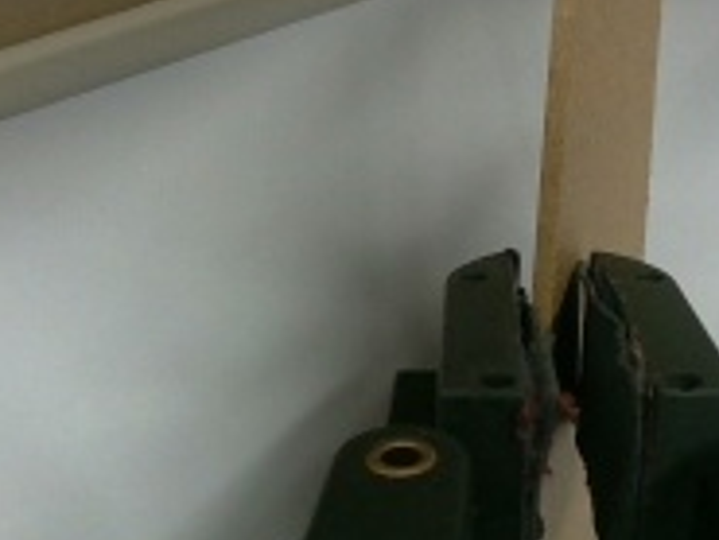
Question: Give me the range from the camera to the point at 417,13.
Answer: The point at 417,13 has a depth from the camera of 223 mm.

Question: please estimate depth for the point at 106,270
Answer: In camera coordinates, the point at 106,270 has a depth of 192 mm.

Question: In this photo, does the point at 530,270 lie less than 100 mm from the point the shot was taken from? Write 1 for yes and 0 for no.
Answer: 0

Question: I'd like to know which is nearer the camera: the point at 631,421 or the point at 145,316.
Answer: Between the point at 631,421 and the point at 145,316, the lens is nearest to the point at 631,421.

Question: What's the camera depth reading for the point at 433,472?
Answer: The distance between the lens and the point at 433,472 is 71 mm.

